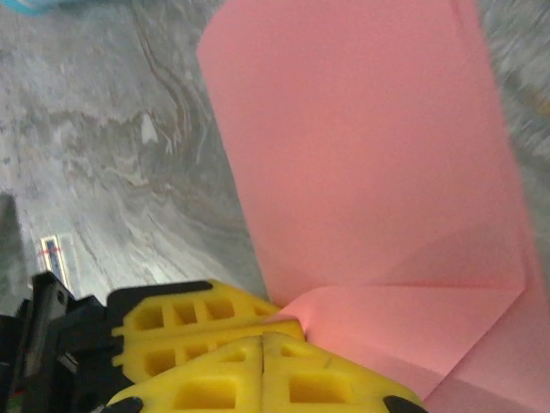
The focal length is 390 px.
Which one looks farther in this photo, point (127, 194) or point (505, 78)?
point (127, 194)

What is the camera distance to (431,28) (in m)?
0.097

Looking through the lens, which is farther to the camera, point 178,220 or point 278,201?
point 178,220

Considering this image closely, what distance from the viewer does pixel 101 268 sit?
0.349m

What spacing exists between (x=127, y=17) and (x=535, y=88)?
215mm

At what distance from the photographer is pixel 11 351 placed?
0.129 m

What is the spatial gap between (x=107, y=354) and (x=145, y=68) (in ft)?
0.511

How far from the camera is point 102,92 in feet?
0.898

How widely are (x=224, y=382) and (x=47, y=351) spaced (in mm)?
86

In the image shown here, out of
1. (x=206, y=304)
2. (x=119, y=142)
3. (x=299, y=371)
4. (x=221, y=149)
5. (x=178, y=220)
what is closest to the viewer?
(x=299, y=371)

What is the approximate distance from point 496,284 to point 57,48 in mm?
385

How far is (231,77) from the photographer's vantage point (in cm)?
15.9

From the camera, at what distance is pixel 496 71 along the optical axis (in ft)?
0.288

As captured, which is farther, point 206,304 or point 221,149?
point 221,149

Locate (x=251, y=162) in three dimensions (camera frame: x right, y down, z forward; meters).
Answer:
(-0.009, -0.018, 0.158)

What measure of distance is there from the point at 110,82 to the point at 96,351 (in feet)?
0.638

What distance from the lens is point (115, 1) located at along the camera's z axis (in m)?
0.232

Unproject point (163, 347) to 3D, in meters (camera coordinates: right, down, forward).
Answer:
(-0.037, 0.046, 0.127)

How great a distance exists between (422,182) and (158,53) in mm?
157

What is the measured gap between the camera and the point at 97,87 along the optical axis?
0.279 m

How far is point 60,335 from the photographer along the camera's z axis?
0.423 ft

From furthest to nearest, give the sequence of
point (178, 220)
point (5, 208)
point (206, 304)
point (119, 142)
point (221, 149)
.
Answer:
1. point (119, 142)
2. point (178, 220)
3. point (221, 149)
4. point (206, 304)
5. point (5, 208)

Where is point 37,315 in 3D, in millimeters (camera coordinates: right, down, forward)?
(-91, 42, 145)
